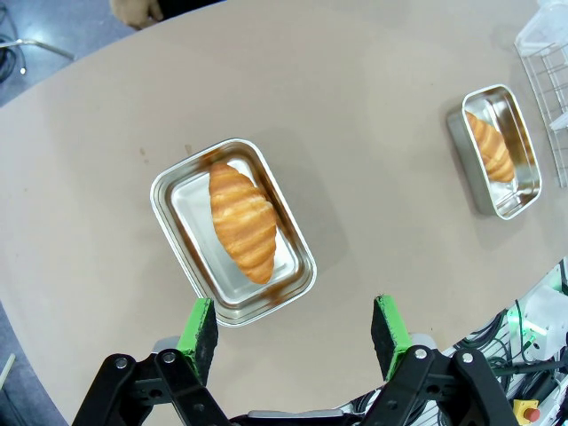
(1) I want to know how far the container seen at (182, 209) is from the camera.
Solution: 14.6 inches
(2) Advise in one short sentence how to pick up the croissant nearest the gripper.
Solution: Grip it gently across its narrow middle so that it isn't crushed, and lift it straight up clear of the tray's rim.
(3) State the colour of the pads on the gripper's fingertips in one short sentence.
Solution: The pads on the gripper's fingertips are bright green.
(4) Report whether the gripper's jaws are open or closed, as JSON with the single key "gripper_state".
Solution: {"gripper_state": "open"}
